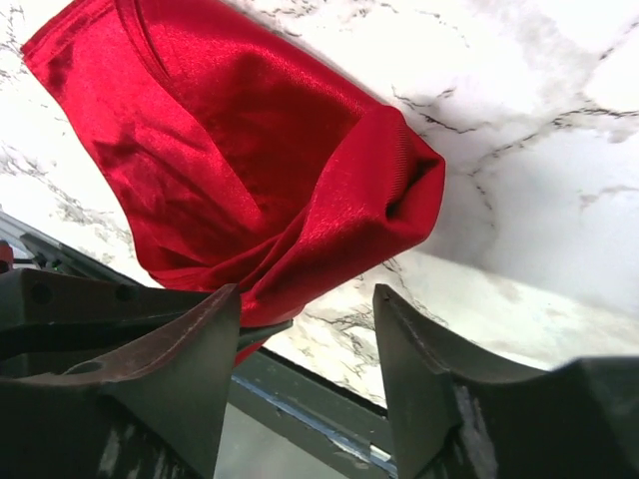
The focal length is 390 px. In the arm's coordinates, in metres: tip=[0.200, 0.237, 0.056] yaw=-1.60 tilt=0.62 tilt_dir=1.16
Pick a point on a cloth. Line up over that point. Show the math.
Cloth: pixel (258, 174)
Where the gripper would land: (306, 293)
Gap right in the picture: about -0.053 m
Gap up in the picture: about 0.019 m
Picture right, in the arm's axes = (cos(yaw), sin(yaw)) = (cos(-1.60), sin(-1.60)) = (-0.029, -1.000)
Picture up, in the arm's axes = (-sin(yaw), cos(yaw)) = (1.000, -0.029)
Move = gap right * picture right + gap up * picture up = -0.053 * (-0.029, -1.000) + 0.019 * (1.000, -0.029) = (0.021, 0.052) m
New position = tip + move = (0.200, 0.237) + (0.021, 0.052) = (0.221, 0.289) m
Distance to move = sqrt(0.021^2 + 0.052^2) = 0.056 m
Lined up before the move (within 0.02 m)? 0.056 >= 0.02, so no
